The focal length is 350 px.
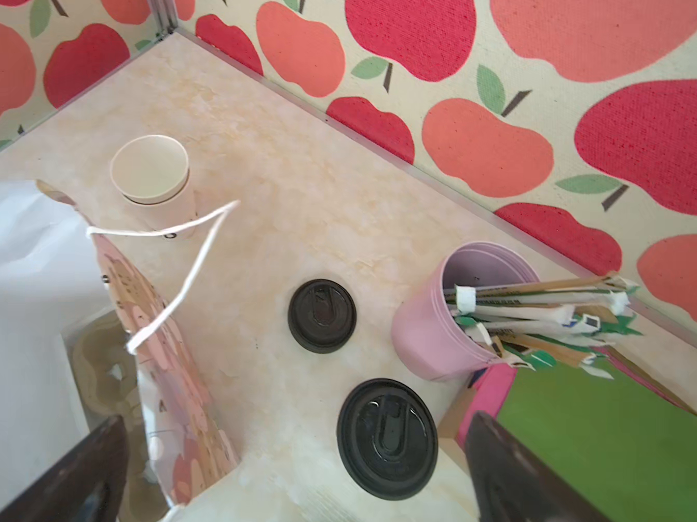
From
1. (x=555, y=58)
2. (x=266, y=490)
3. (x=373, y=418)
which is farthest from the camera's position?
(x=555, y=58)

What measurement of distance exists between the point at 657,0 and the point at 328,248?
1.339 feet

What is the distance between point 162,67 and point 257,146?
26.4 cm

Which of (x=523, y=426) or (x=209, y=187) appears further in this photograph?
(x=209, y=187)

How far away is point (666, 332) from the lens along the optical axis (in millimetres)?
576

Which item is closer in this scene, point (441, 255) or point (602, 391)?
point (602, 391)

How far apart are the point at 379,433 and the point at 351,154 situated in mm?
421

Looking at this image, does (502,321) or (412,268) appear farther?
(412,268)

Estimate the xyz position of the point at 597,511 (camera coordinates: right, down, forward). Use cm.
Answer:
(4.5, 4.3, 7.7)

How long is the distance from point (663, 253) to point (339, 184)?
0.434 metres

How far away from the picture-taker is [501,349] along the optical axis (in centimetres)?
32.6

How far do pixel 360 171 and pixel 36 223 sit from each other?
46.5 cm

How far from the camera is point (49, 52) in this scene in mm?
503

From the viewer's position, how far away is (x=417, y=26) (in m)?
0.455

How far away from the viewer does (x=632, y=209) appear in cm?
50.0

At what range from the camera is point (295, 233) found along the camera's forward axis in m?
0.521

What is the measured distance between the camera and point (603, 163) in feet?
1.561

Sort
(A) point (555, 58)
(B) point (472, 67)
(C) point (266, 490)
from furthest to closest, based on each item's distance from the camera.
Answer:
(B) point (472, 67), (A) point (555, 58), (C) point (266, 490)

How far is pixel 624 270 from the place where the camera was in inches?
22.29

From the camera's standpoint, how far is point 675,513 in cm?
41.2

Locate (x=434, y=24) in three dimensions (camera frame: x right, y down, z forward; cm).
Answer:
(10.5, -28.0, 44.5)

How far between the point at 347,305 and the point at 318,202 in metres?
0.172

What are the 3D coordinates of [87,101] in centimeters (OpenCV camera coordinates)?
(-46.7, -26.6, 54.1)
